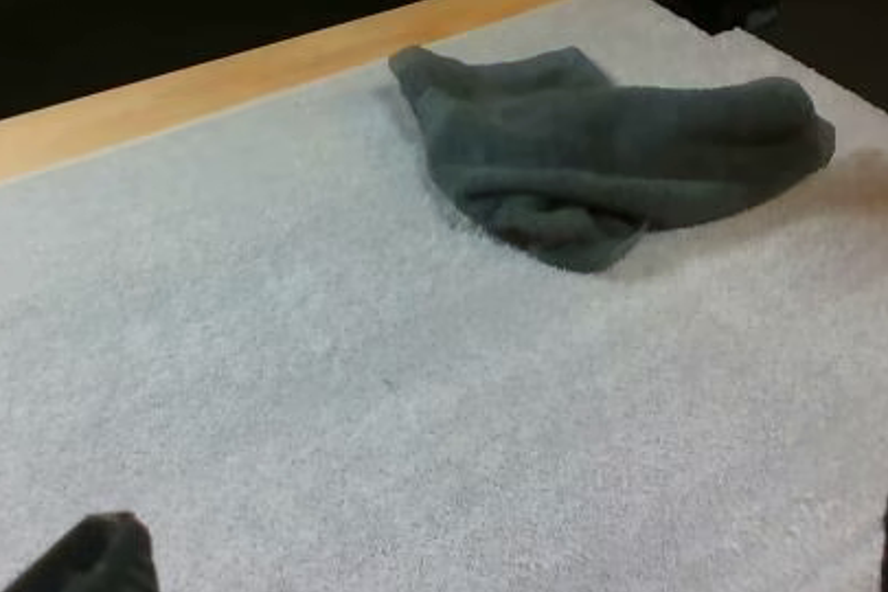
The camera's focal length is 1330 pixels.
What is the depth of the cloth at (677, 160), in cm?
68.3
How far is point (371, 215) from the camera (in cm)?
65.8
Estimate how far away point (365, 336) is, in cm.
58.5
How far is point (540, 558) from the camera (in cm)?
48.0
